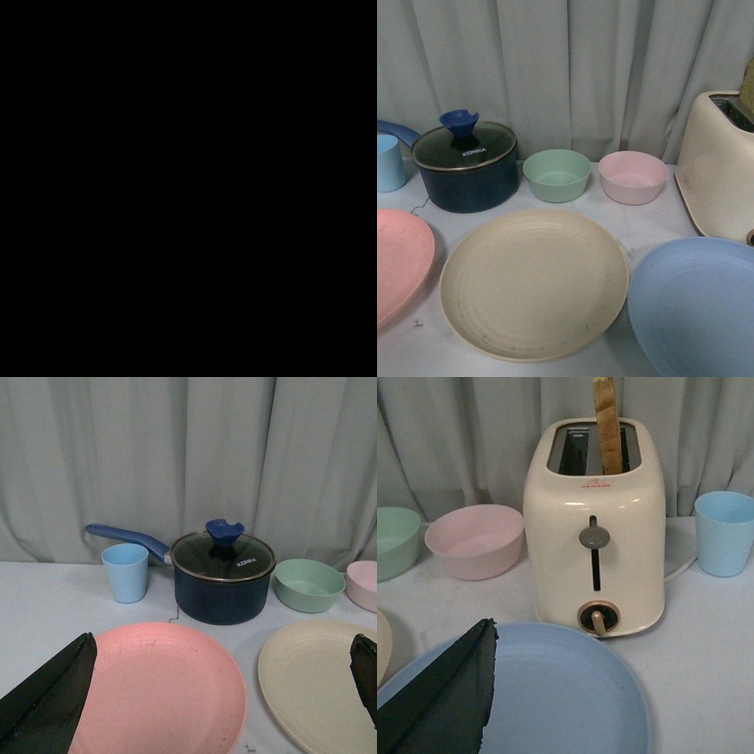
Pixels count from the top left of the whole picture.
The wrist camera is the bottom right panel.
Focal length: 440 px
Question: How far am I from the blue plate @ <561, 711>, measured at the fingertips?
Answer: approx. 30.4 cm

